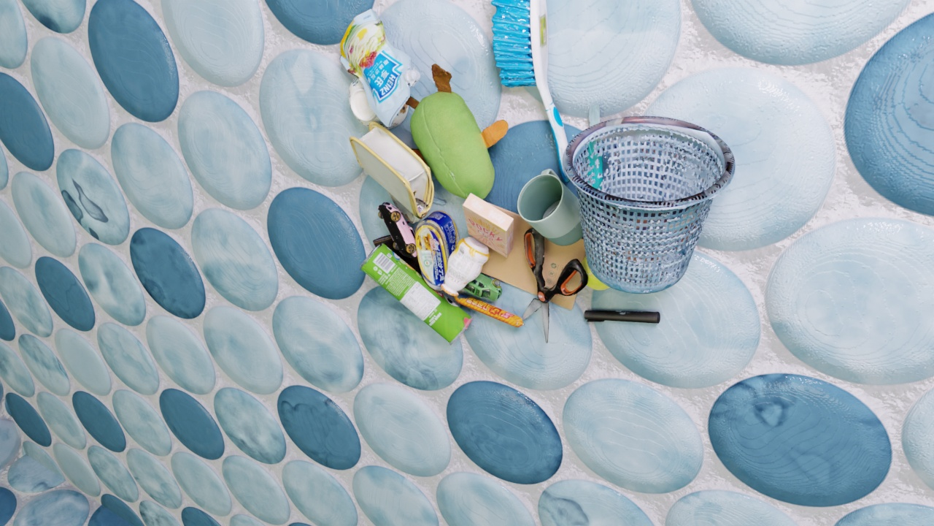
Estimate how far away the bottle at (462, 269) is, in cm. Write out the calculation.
Opposite edges: (480, 241), (447, 292)
Physical size ≈ 11.0 cm
Size in the image = √((480 − 447)² + (292 − 241)²) = 61 px
Focal length ≈ 670 px
Distance = focal length × physical size ÷ size in the image = 670 × 11.0 ÷ 61 = 120.8 cm
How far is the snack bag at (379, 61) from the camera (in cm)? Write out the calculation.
Opposite edges: (346, 28), (404, 119)
Physical size ≈ 17.7 cm
Size in the image = √((404 − 346)² + (119 − 28)²) = 108 px
Distance = focal length × physical size ÷ size in the image = 670 × 17.7 ÷ 108 = 109.8 cm
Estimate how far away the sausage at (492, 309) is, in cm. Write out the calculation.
Opposite edges: (453, 295), (523, 323)
Physical size ≈ 14.5 cm
Size in the image = √((523 − 453)² + (323 − 295)²) = 75 px
Distance = focal length × physical size ÷ size in the image = 670 × 14.5 ÷ 75 = 129.5 cm
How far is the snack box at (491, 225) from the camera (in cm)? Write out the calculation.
Opposite edges: (462, 207), (513, 237)
Physical size ≈ 9.9 cm
Size in the image = √((513 − 462)² + (237 − 207)²) = 59 px
Distance = focal length × physical size ÷ size in the image = 670 × 9.9 ÷ 59 = 112.4 cm
